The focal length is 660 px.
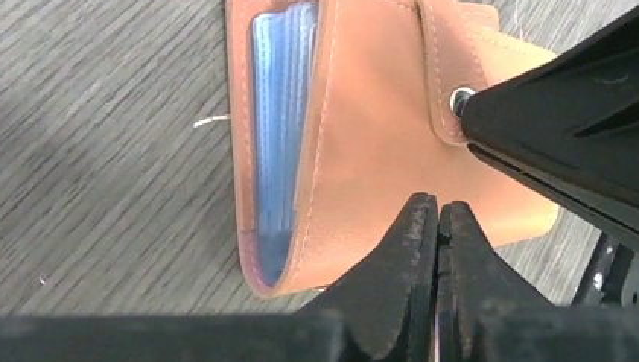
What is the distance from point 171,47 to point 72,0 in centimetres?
2.2

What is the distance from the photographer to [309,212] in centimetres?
15.8

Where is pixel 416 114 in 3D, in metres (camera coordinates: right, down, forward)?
(0.026, -0.018, 0.173)

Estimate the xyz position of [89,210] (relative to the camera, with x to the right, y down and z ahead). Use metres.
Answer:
(-0.045, 0.006, 0.144)

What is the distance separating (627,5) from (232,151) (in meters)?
0.223

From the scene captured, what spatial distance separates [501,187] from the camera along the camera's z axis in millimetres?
196

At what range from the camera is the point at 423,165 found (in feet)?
0.579

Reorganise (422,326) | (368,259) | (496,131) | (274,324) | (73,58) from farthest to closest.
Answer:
(496,131) → (73,58) → (368,259) → (422,326) → (274,324)

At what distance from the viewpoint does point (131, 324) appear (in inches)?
1.46

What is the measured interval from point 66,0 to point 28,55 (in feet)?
0.042

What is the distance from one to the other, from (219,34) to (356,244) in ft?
0.199

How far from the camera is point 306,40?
16.5cm

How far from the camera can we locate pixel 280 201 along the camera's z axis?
0.165 m

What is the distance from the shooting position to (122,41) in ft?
0.473

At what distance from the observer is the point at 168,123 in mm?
152

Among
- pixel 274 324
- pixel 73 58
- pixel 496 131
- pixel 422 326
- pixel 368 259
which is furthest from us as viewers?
pixel 496 131

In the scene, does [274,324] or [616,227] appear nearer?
[274,324]

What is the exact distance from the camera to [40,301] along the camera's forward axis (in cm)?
14.0

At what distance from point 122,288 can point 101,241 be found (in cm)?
1.1

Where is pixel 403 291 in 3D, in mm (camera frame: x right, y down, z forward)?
(12, 15, 90)

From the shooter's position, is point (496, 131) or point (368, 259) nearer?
point (368, 259)

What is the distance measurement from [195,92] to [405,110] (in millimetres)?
52

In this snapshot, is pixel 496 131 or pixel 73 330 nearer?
pixel 73 330
